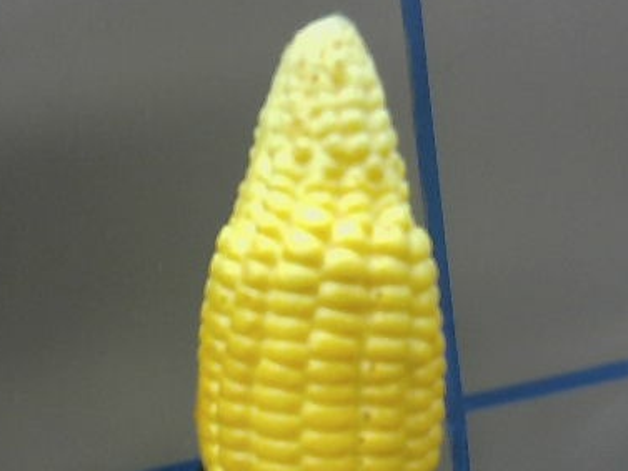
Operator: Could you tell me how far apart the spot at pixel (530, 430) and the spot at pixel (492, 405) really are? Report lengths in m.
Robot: 0.028 metres or so.
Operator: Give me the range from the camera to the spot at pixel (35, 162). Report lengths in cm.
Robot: It's about 31.9 centimetres away.
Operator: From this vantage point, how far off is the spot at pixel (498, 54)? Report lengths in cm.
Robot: The camera is 37.4 centimetres from the spot at pixel (498, 54).
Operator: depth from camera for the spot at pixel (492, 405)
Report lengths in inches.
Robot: Depth: 16.1 inches.
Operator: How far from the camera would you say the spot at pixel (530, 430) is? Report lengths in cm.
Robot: Close to 41.8 centimetres.
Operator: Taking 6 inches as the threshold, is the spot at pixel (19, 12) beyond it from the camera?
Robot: yes
